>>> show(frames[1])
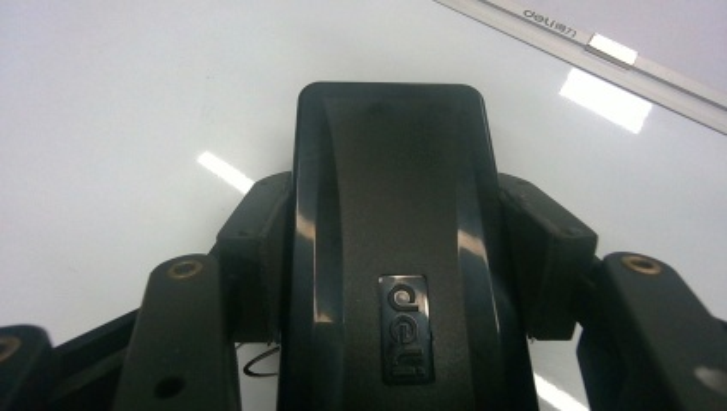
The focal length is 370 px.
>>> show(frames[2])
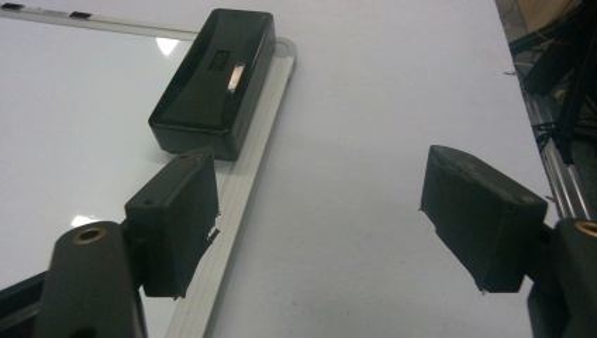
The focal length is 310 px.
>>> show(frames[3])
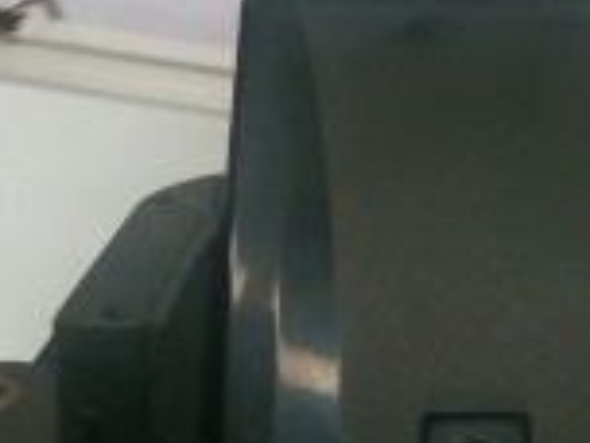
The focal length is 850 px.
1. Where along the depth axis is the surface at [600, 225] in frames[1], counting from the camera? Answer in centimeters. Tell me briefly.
Depth: 11.7 centimeters.
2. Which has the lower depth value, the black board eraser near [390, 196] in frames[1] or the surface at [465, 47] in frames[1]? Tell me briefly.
Should be the black board eraser near [390, 196] in frames[1].
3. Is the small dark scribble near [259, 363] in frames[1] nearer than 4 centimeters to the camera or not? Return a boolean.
False
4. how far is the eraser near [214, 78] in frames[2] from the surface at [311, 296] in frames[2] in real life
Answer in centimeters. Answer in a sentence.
The distance is about 14.1 centimeters.
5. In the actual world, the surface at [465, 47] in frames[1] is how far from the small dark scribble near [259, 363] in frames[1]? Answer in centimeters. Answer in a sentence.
It comes to 13.0 centimeters.
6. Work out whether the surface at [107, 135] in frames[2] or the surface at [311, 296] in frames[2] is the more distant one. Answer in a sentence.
The surface at [107, 135] in frames[2] lies farther out.
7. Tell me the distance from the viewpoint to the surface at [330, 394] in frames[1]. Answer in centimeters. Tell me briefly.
Close to 6.4 centimeters.
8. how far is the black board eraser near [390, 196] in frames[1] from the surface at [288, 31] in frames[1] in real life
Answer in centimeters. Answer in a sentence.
I'd say 9.7 centimeters.
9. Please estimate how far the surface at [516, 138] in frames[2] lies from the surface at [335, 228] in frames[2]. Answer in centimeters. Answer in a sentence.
My estimate is 15.2 centimeters.
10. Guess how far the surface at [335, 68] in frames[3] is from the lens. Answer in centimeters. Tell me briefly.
8.6 centimeters or so.
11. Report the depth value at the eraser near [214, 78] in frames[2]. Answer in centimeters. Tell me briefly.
19.3 centimeters, roughly.
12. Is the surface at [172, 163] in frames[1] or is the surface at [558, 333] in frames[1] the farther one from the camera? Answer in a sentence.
It's the surface at [172, 163] in frames[1].
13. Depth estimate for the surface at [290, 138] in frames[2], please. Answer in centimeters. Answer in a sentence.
Its depth is about 21.5 centimeters.
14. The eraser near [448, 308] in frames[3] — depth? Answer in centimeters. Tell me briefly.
About 7.4 centimeters.
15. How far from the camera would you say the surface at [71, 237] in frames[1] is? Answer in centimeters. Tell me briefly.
10.8 centimeters from the camera.
